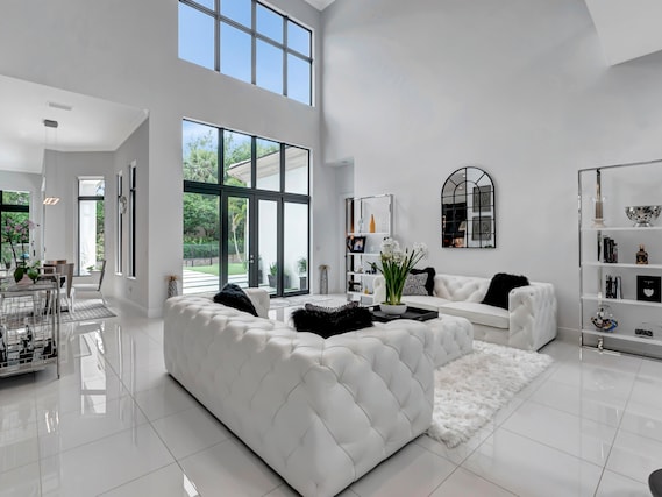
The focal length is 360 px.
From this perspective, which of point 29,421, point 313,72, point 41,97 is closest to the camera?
point 29,421

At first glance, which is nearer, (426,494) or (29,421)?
(426,494)

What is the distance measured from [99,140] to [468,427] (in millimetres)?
8166

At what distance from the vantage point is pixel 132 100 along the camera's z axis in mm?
5542

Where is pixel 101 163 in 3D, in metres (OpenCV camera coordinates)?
(-5.09, -1.89, 8.18)

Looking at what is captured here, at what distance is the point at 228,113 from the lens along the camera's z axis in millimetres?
6667

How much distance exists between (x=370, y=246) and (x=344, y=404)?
5523 millimetres

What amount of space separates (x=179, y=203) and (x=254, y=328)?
183 inches

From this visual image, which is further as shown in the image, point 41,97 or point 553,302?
point 41,97

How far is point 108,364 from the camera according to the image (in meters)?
3.60

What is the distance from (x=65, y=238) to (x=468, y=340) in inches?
342

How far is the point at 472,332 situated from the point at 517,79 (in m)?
3.51

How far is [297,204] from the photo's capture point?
315 inches

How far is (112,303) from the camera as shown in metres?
6.99

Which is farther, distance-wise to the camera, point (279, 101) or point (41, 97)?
point (279, 101)

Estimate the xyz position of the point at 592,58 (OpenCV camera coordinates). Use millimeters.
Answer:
(3124, -2261, 4156)

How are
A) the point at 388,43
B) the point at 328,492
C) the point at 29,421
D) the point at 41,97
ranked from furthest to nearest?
the point at 388,43 > the point at 41,97 > the point at 29,421 > the point at 328,492

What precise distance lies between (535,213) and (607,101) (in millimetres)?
1477

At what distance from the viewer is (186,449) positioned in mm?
2110

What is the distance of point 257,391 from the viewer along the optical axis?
189 centimetres

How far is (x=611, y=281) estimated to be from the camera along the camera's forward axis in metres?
3.94

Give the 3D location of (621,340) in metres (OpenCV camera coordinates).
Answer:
(3.36, 1.06, 4.01)

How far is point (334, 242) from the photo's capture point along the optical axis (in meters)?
8.39
